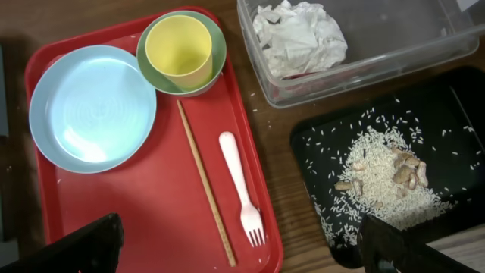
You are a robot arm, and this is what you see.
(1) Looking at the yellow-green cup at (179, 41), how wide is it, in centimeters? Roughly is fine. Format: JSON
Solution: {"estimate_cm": 7}
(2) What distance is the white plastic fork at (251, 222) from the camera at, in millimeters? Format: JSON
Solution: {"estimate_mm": 319}
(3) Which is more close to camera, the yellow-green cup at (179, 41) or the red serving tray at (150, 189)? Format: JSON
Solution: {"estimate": "yellow-green cup"}
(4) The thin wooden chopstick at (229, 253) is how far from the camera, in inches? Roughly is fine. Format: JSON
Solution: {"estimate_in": 13}
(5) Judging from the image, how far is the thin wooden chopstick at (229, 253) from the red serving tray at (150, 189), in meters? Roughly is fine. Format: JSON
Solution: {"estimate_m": 0.14}
